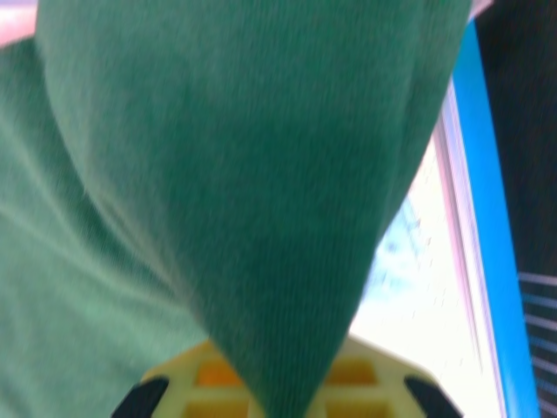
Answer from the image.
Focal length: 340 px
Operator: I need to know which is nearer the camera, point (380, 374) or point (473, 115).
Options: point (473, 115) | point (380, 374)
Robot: point (380, 374)
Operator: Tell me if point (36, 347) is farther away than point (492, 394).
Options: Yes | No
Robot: No
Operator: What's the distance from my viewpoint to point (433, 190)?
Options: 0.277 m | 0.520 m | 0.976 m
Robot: 0.277 m
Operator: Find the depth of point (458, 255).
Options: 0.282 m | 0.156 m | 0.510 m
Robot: 0.282 m
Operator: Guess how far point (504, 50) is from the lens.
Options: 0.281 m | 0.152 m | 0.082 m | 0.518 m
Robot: 0.281 m
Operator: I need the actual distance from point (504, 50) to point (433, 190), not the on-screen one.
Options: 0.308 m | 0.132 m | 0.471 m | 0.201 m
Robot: 0.132 m
